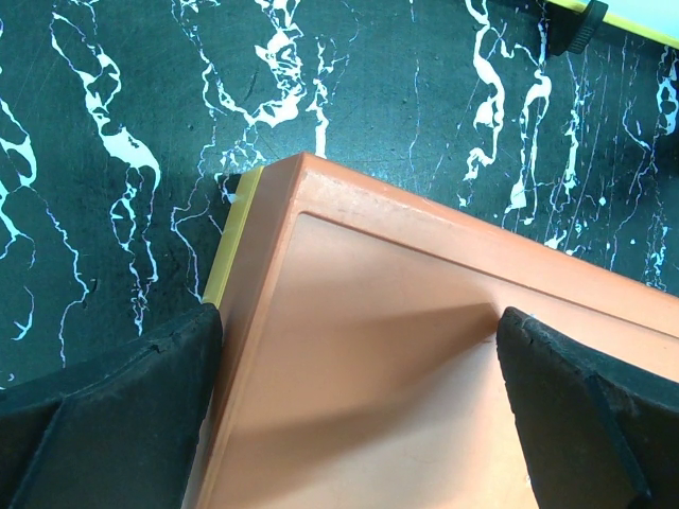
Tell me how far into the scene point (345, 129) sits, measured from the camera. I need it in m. 0.271 meters.
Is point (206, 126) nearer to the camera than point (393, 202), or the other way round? point (393, 202)
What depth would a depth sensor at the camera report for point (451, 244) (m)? Somewhere near 0.134 meters.
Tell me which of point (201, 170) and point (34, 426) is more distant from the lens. That's point (201, 170).
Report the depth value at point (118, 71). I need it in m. Looks like 0.233 meters.
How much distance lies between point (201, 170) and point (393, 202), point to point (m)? About 0.154 meters, straight-line.
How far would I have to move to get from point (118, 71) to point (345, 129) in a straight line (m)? roughly 0.121 meters
